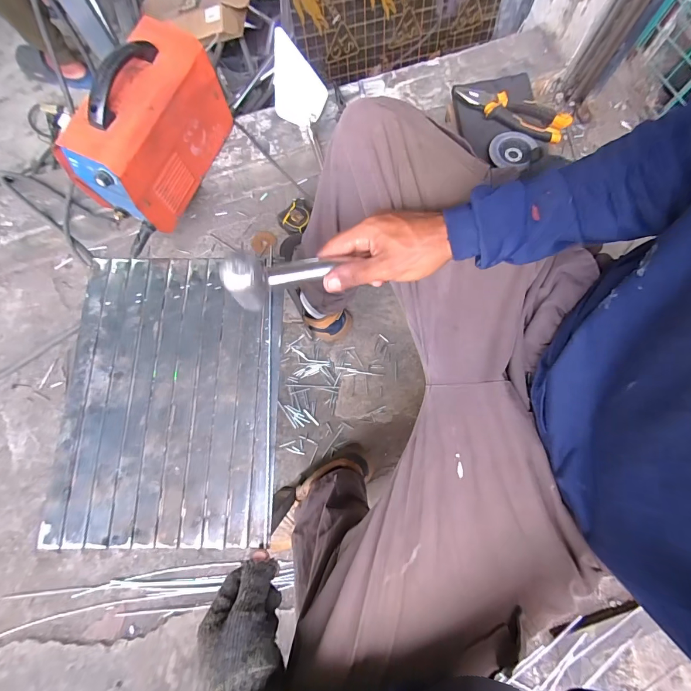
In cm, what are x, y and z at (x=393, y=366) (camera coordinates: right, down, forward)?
(11.5, 5.0, 82.5)

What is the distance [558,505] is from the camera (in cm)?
34.2

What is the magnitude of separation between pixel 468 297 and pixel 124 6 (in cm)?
168.9

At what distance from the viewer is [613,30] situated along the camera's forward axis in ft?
2.597

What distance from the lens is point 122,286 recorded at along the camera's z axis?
464mm

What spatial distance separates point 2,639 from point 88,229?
882 millimetres

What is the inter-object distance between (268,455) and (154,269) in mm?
282

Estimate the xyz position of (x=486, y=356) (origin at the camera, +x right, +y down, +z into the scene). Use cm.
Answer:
(15.1, 1.2, 37.1)

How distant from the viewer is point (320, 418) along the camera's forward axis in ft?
2.657

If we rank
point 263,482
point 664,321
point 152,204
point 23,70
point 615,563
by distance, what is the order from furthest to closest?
point 23,70 > point 152,204 > point 263,482 > point 615,563 > point 664,321

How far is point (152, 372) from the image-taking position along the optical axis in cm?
43.7

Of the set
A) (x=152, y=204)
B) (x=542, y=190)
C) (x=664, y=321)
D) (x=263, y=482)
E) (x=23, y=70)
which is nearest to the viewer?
(x=664, y=321)

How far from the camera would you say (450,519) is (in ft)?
1.109

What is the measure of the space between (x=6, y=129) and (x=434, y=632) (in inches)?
75.74

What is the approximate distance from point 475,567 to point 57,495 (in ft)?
1.488

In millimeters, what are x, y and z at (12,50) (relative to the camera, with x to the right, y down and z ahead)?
(-1276, -1133, 1380)

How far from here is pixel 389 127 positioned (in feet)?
1.324

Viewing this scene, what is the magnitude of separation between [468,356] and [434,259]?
116mm

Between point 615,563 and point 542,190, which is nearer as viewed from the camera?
point 615,563

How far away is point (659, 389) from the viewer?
226 mm

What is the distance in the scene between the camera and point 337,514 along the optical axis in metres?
0.538

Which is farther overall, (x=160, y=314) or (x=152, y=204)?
(x=152, y=204)

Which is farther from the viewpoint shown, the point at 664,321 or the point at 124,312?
the point at 124,312
